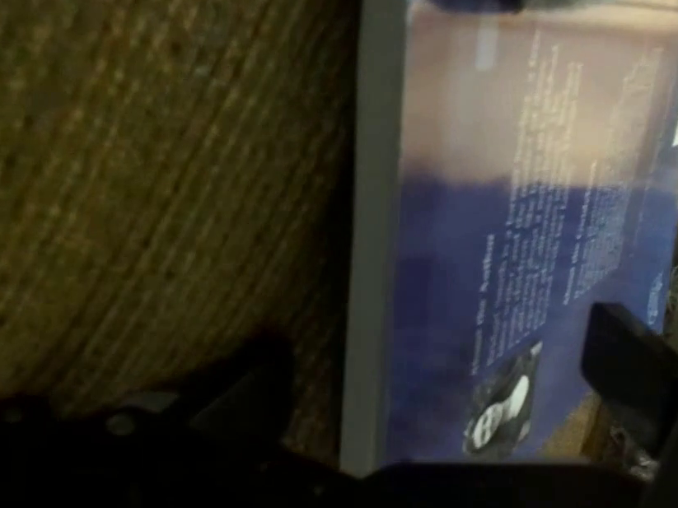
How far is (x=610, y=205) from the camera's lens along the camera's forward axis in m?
0.218

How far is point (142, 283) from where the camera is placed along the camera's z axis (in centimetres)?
9.6

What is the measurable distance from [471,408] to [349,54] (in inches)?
4.04

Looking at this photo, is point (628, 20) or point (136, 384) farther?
point (628, 20)

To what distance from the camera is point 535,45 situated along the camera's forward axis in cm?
14.4

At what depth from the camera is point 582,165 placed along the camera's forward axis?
186 mm

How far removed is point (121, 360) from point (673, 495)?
8.2 cm

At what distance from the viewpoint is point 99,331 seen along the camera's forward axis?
3.64 inches

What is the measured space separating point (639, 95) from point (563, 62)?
0.222 ft

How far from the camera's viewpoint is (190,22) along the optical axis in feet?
0.281

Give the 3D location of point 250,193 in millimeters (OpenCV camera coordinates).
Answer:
(-16, -11, 106)

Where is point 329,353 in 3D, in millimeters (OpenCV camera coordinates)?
(-2, 23, 139)

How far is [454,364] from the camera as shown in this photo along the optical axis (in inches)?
6.05

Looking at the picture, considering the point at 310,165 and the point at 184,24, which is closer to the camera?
the point at 184,24

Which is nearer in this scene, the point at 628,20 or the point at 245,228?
the point at 245,228

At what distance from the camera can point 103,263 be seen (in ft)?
0.291

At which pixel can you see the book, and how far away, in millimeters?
[450,266], 140 millimeters

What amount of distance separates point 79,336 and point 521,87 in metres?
0.111
